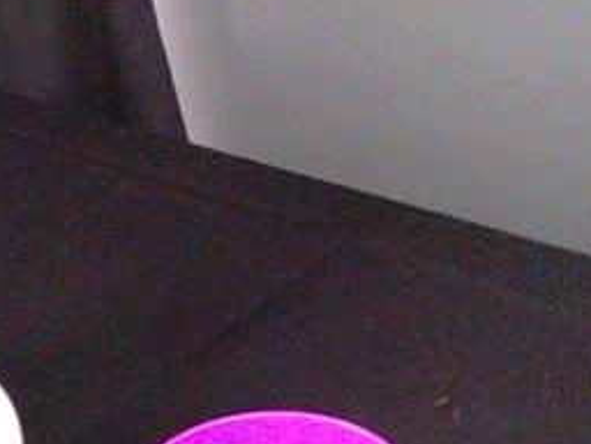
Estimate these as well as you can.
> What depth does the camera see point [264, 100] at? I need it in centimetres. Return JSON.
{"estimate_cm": 94.9}
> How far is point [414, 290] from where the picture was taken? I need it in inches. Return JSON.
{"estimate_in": 16.1}
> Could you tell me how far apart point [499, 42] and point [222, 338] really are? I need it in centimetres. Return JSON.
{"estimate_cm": 45.1}
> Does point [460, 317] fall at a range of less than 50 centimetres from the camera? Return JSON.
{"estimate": true}
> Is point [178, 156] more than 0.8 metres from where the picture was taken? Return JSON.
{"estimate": false}
